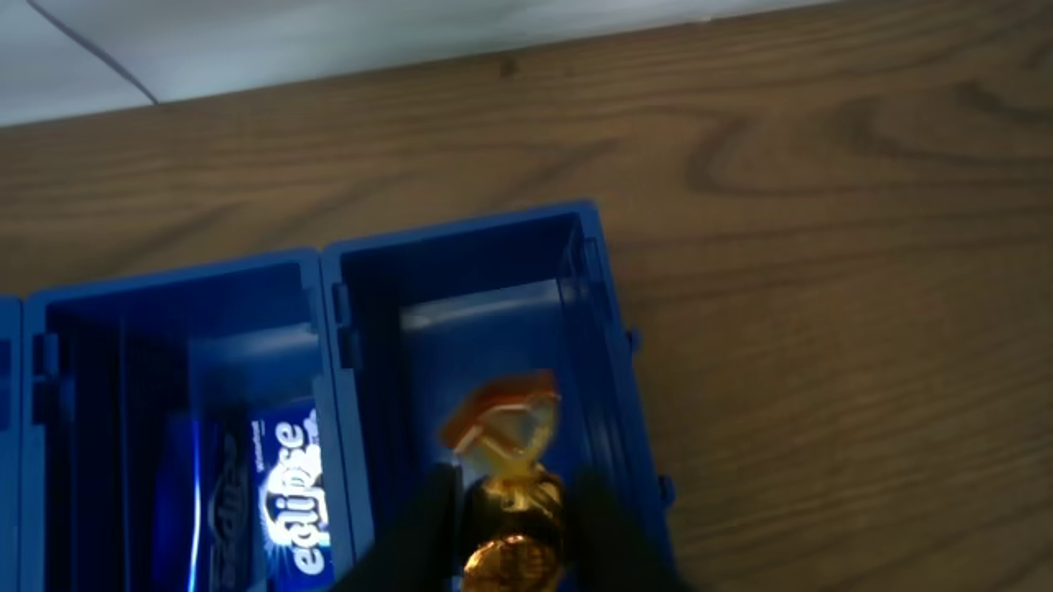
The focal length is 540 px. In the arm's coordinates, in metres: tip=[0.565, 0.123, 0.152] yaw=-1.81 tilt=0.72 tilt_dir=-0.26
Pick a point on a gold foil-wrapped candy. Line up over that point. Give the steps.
Gold foil-wrapped candy: at (499, 430)
Going straight down, the gripper lands at: (525, 466)
Gap right in the picture ~ -0.005 m
Gap up in the picture ~ 0.006 m
Picture right, in the arm's axes = (cos(yaw), sin(yaw)) = (cos(-1.81), sin(-1.81)) = (-0.237, -0.972)
Picture up, in the arm's axes = (-sin(yaw), cos(yaw)) = (0.972, -0.237)
Move = gap right * picture right + gap up * picture up = -0.005 * (-0.237, -0.972) + 0.006 * (0.972, -0.237) = (0.007, 0.003) m
Target = tip + move = (0.565, 0.123) + (0.007, 0.003) = (0.572, 0.126) m
Distance to move = sqrt(0.007**2 + 0.003**2) = 0.008 m
Already lined up (within 0.02 m)? 0.008 < 0.02, so yes
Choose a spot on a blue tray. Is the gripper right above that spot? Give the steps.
Blue tray: at (374, 328)
Going straight down, the gripper lands at: (525, 466)
Gap right in the picture ~ -0.058 m
Gap up in the picture ~ 0.043 m
Picture right, in the arm's axes = (cos(yaw), sin(yaw)) = (cos(-1.81), sin(-1.81)) = (-0.237, -0.972)
Picture up, in the arm's axes = (-sin(yaw), cos(yaw)) = (0.972, -0.237)
Move = gap right * picture right + gap up * picture up = -0.058 * (-0.237, -0.972) + 0.043 * (0.972, -0.237) = (0.056, 0.046) m
Target = tip + move = (0.565, 0.123) + (0.056, 0.046) = (0.621, 0.169) m
Distance to move = sqrt(0.056**2 + 0.046**2) = 0.072 m
Lined up (within 0.02 m)? 0.072 >= 0.02, so no
